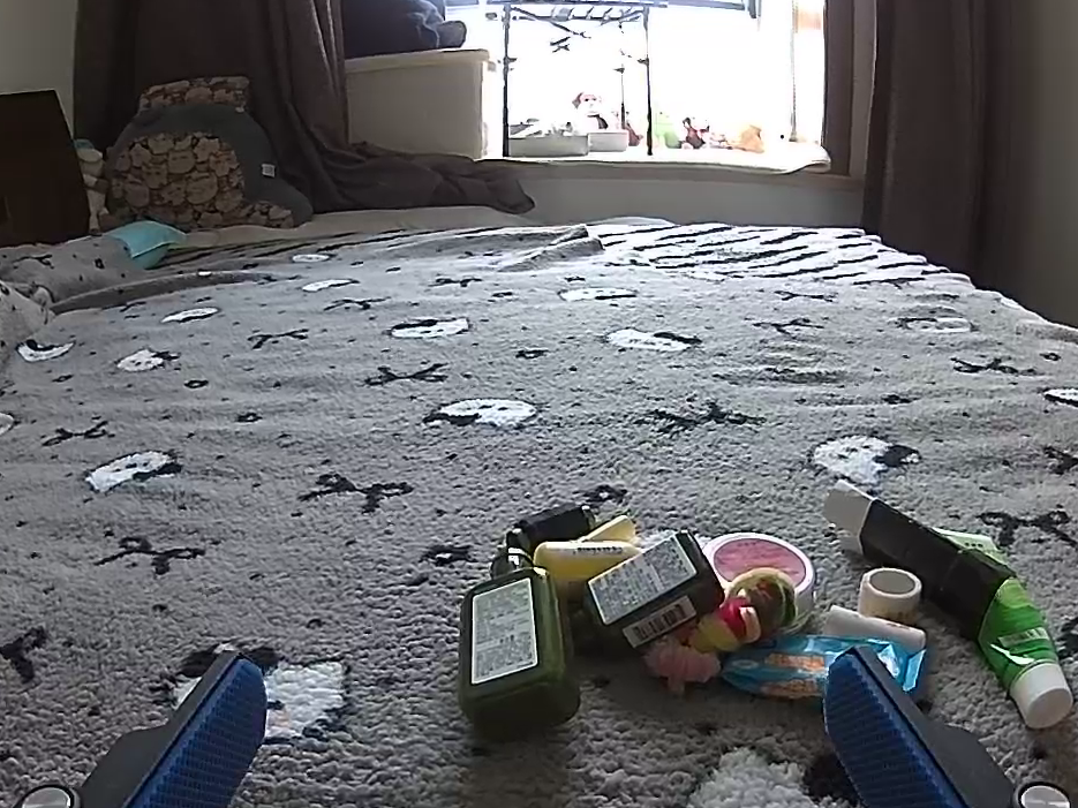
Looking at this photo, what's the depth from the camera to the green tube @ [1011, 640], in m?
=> I'd estimate 0.301m.
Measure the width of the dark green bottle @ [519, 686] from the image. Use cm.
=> I'd say 4.9cm.
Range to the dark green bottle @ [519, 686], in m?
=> I'd estimate 0.282m.
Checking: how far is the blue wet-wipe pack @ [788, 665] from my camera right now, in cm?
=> Estimated at 31.2cm.
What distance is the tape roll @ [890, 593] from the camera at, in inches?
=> Estimated at 13.9in.
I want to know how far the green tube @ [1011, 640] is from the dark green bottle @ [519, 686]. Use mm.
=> Roughly 251mm.
